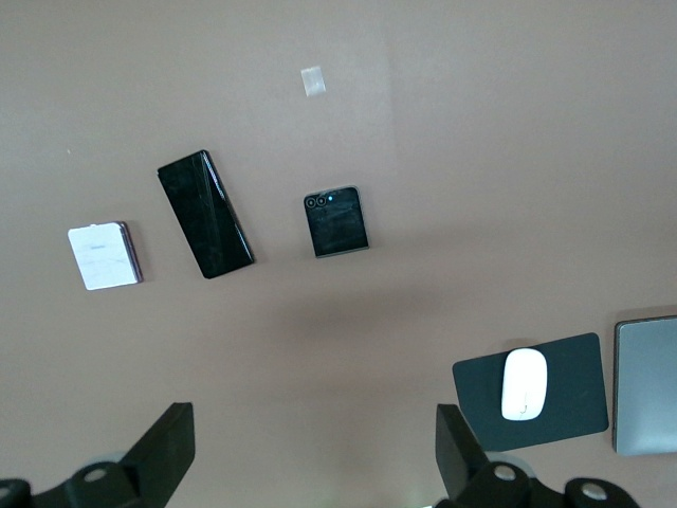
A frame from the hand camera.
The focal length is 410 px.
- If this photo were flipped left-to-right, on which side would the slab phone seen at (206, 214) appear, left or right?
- right
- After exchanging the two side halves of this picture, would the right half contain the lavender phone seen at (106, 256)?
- yes
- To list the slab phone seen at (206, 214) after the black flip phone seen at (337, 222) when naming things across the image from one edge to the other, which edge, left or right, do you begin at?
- right
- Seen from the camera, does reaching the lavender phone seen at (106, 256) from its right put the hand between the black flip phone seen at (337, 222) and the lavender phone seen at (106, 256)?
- yes
